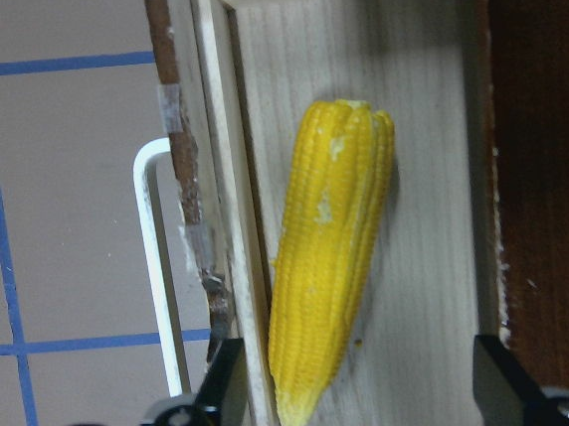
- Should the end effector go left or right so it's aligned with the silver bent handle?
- left
